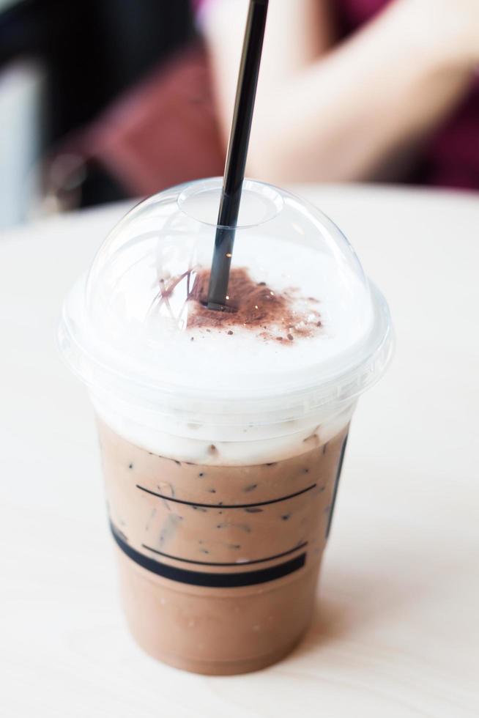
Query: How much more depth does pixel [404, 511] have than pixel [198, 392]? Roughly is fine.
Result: Something like 12 centimetres.
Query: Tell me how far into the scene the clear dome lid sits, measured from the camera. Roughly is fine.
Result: Roughly 38 centimetres.
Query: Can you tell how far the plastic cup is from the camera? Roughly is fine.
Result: 37 centimetres or so.
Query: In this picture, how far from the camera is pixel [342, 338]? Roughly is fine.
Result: Pixel [342, 338] sits about 39 centimetres away.
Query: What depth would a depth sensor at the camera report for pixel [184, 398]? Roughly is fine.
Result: Its depth is about 37 centimetres.
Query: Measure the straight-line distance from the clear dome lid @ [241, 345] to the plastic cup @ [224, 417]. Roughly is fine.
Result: 2 centimetres or so.
